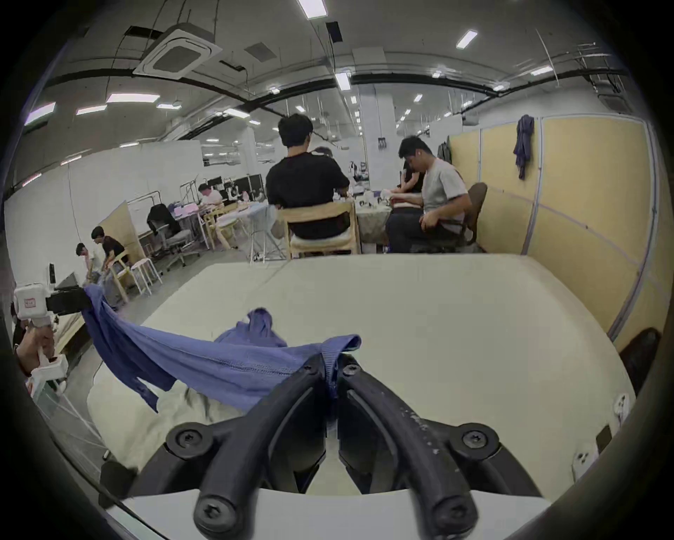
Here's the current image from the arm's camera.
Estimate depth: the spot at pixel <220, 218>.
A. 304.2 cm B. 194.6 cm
A
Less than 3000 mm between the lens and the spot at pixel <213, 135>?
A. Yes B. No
B
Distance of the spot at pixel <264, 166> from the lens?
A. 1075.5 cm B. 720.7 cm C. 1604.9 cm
B
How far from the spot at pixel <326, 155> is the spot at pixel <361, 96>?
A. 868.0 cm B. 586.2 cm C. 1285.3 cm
B
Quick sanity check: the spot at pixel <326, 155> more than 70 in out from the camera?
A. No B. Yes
A
